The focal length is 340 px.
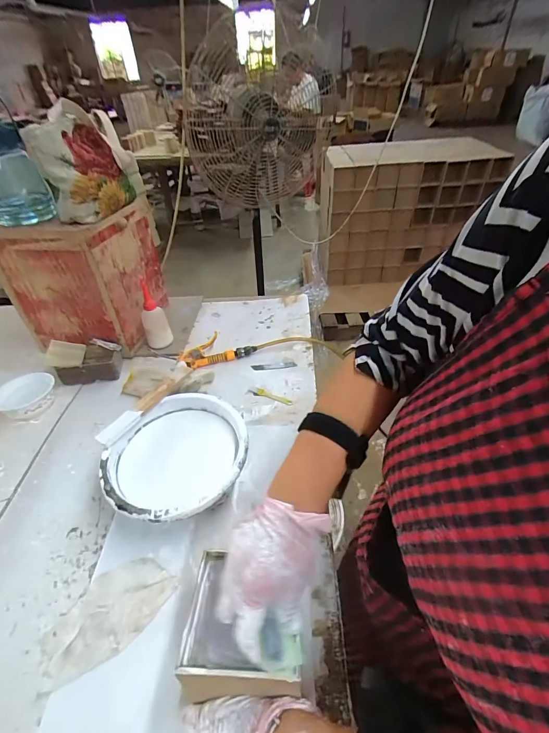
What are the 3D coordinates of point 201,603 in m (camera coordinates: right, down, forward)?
(-0.075, 0.244, 0.352)

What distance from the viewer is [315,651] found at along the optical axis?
413 mm

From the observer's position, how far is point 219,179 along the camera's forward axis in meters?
1.265

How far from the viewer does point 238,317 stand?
976 mm

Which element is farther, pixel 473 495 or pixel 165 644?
pixel 165 644

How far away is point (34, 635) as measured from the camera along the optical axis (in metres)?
0.437

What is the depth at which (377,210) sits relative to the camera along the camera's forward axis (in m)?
1.802

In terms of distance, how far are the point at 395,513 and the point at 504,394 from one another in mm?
131

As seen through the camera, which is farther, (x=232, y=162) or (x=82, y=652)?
(x=232, y=162)

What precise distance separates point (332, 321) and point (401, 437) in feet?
5.723

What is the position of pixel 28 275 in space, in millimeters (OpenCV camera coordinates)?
(-527, -195, 734)

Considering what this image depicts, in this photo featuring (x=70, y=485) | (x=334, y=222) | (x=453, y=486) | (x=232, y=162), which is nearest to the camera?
(x=453, y=486)

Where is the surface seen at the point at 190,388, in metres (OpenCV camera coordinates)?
(-0.176, 0.045, 0.716)

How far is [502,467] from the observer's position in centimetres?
19.1

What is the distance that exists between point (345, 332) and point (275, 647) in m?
1.649

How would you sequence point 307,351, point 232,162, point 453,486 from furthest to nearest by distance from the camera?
1. point 232,162
2. point 307,351
3. point 453,486

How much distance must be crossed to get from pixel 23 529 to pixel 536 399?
0.682 metres

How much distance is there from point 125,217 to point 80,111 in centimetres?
19.4

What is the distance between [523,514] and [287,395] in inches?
21.85

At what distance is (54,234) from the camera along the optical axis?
0.657 metres

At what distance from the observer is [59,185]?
617mm

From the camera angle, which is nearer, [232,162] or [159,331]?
[159,331]

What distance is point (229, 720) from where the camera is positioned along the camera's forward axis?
0.313m
